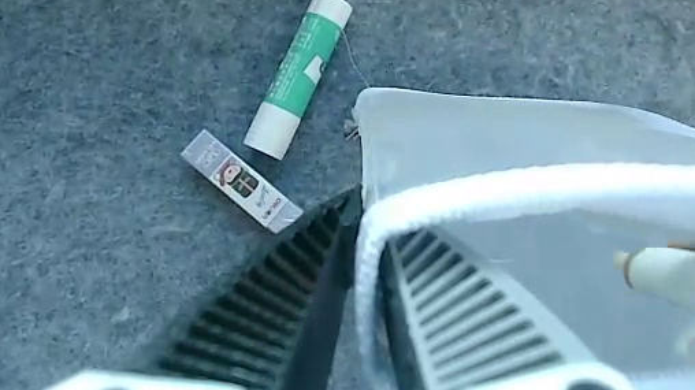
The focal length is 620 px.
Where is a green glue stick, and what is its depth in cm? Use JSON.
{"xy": [298, 74], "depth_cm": 27.5}
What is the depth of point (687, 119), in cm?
30.1
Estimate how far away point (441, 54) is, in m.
0.295
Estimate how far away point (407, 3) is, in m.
0.297
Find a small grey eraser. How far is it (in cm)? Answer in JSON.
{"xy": [240, 179], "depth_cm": 27.3}
